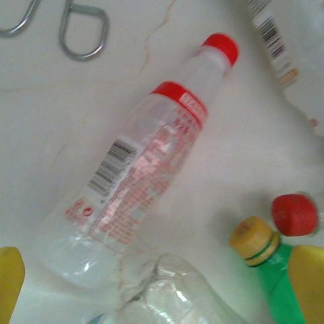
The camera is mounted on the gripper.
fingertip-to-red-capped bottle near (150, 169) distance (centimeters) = 7.7
